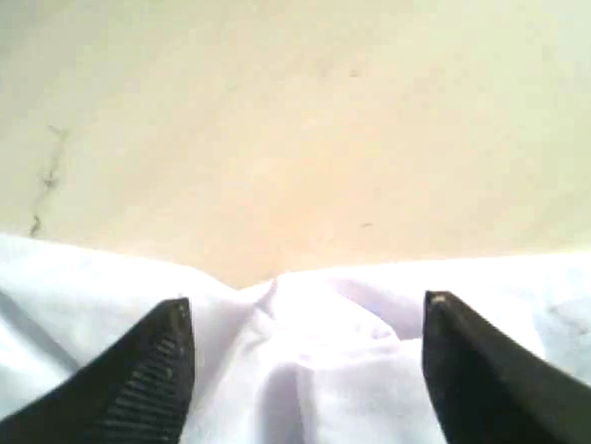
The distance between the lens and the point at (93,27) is 8.4 inches.
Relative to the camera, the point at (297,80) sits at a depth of 8.4 inches.
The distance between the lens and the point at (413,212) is 8.6 inches.
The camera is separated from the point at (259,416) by 8.5 inches.
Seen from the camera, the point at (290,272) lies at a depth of 8.7 inches.
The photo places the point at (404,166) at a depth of 8.5 inches.
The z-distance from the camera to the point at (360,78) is 8.4 inches.
